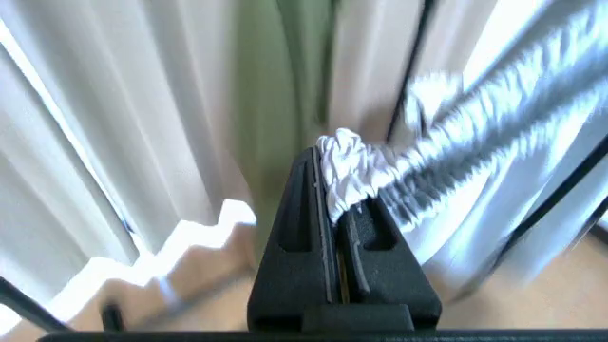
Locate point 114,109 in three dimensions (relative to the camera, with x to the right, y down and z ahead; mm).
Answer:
(-351, -115, 571)

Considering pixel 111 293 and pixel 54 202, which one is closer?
pixel 54 202

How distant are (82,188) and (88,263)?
0.26 m

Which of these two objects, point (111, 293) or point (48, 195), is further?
point (111, 293)

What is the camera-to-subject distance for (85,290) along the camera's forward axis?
0.84 meters

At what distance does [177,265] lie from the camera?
3.003ft

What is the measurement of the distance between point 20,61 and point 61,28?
0.08 meters

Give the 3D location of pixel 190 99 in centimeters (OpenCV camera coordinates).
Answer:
(-23.2, -15.0, 63.9)

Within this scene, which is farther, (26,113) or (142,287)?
(142,287)

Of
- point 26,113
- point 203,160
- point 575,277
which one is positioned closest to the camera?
point 26,113

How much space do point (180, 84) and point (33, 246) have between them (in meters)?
0.50

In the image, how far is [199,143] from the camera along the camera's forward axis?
0.72 m

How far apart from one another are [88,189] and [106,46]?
0.31 m

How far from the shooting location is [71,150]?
0.57m

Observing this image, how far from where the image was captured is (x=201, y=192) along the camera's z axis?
0.83 m

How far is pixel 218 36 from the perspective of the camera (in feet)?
1.92

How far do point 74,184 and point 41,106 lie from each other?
0.589 ft

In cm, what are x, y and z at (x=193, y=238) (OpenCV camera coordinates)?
(-32.8, 20.4, 92.6)

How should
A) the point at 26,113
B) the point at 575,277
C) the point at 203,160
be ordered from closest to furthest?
the point at 26,113, the point at 203,160, the point at 575,277

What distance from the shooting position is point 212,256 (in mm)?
944

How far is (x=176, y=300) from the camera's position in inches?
33.47

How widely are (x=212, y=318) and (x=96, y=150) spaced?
0.52 meters

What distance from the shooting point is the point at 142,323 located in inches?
31.64
